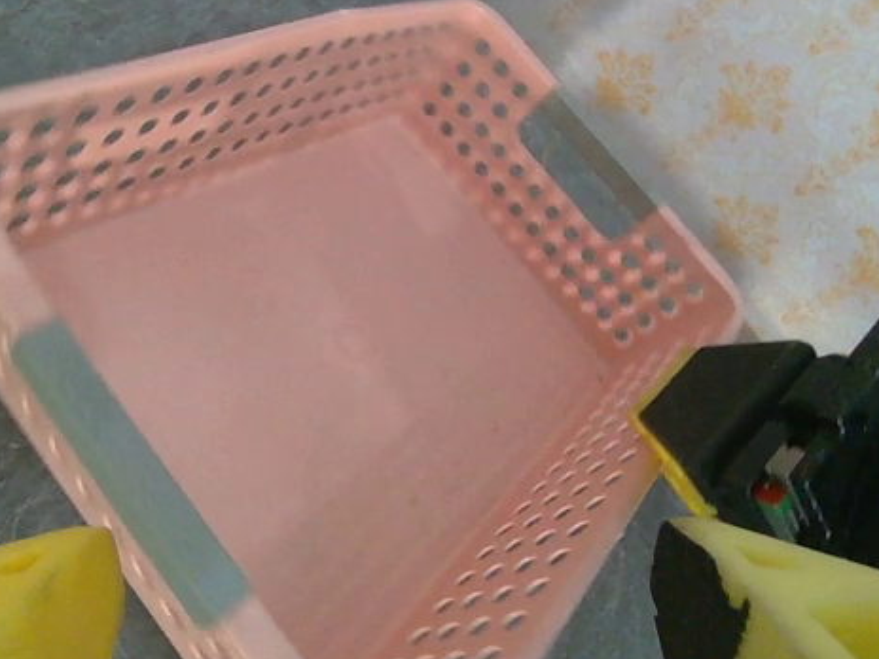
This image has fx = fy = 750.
> If a person carried the grey strip seen at (129,472) to the pink basket seen at (158,112), would they be moving it farther from the camera or closer to the camera? Answer in JSON.
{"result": "farther"}
> Hey, can you tell whether the gripper is left or right of the grey strip seen at (129,472) in this picture? Answer in JSON.
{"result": "right"}
> To reach the pink basket seen at (158,112) in this image, which way should the grey strip seen at (129,472) go vertically? Answer in JSON.
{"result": "up"}
> If the goal is to move the gripper away from the pink basket seen at (158,112), is the correct sideways direction left or right? Answer in JSON.
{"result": "right"}
